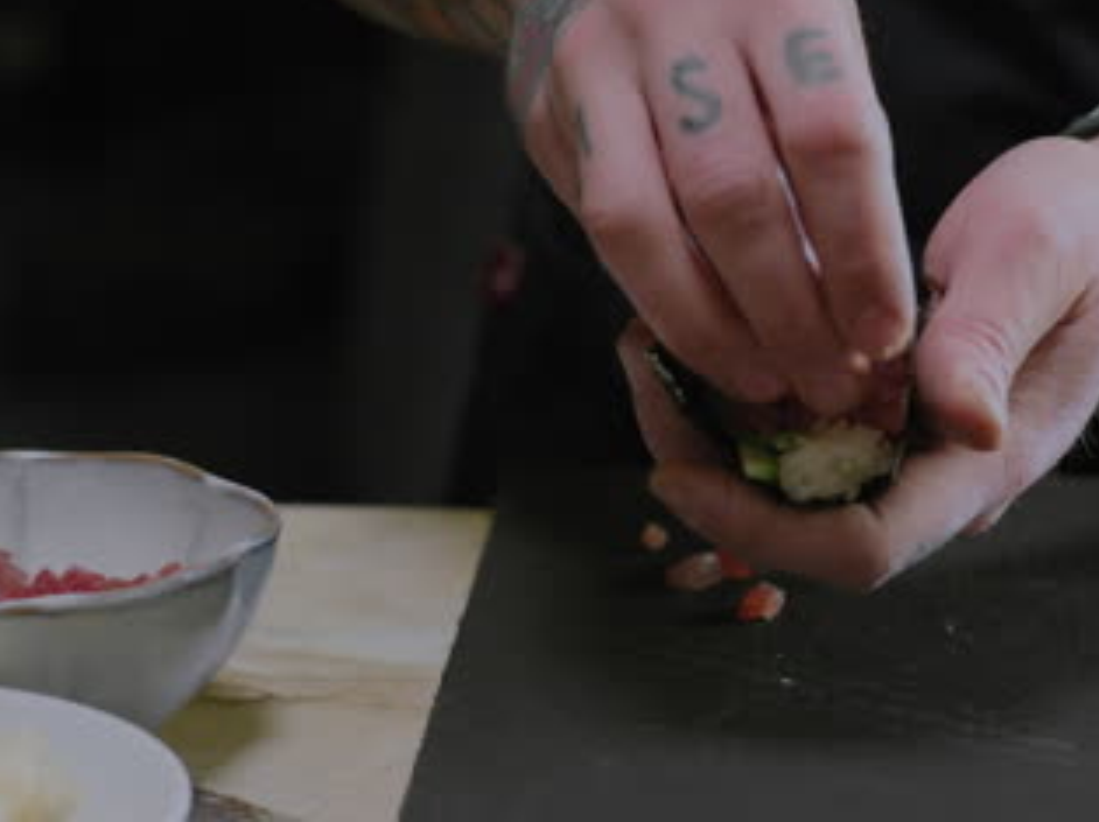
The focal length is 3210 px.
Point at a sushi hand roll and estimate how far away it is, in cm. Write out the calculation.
Location: (799, 435)
Edge pixels: (656, 376), (901, 456)
Apparent span = sqrt((901 - 656)**2 + (456 - 376)**2) = 258 px
True span ~ 7.1 cm
Depth = focal length * true span / apparent span = 3210 * 7.1 / 258 = 88.3 cm
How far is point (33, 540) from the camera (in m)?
0.878
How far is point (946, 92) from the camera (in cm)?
112.0
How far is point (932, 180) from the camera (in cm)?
111.9
